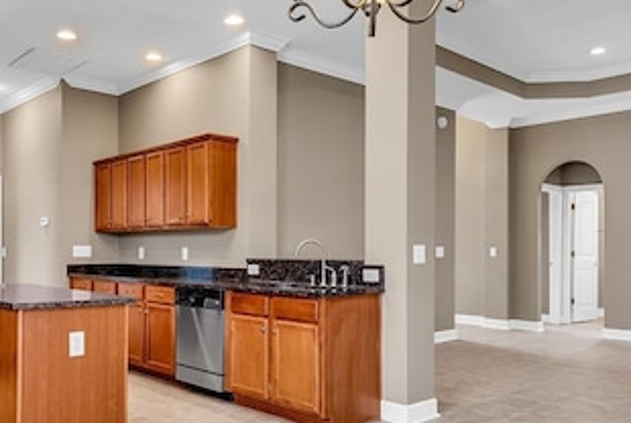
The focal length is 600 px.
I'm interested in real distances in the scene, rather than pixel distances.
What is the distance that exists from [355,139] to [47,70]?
3.40 metres

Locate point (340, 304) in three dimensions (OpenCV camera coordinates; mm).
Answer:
(143, 613, 3965)

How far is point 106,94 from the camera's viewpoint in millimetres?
6829

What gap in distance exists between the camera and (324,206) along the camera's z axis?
6.36 meters

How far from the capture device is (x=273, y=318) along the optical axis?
13.7ft

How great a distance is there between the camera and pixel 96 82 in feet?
21.9

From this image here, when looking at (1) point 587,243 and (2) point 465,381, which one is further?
(1) point 587,243

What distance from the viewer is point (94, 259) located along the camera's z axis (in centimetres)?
650

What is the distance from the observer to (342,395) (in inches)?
154

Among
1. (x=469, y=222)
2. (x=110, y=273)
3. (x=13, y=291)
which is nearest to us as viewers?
(x=13, y=291)

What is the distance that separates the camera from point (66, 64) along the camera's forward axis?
605cm

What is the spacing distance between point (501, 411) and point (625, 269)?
4722 millimetres

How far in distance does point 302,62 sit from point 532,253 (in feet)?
15.4

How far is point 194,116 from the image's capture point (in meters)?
6.02

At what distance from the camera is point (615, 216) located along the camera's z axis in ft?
28.1

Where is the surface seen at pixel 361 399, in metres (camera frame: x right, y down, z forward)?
(0.29, 1.27, 4.05)

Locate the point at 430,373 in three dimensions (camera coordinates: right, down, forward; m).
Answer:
(0.77, 1.14, 4.30)

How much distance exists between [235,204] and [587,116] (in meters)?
5.51

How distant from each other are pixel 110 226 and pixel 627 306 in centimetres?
656

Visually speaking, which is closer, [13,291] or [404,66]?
[13,291]

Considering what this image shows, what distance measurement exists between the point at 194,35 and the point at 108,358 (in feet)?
11.1

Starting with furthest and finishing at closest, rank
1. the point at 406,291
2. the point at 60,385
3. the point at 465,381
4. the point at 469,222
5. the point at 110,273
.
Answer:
the point at 469,222, the point at 110,273, the point at 465,381, the point at 406,291, the point at 60,385

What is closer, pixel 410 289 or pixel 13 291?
pixel 13 291
